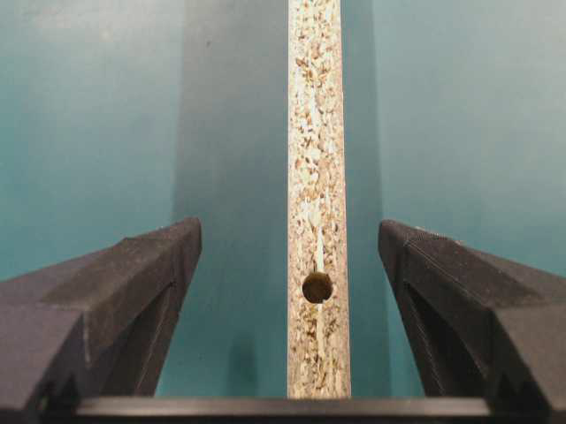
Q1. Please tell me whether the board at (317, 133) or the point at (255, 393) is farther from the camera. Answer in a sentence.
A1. I'd go with the point at (255, 393).

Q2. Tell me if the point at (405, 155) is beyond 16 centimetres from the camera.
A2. yes

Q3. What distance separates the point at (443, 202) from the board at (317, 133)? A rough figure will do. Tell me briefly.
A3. Just about 7 centimetres.

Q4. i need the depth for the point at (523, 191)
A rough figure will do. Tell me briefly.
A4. Looks like 20 centimetres.

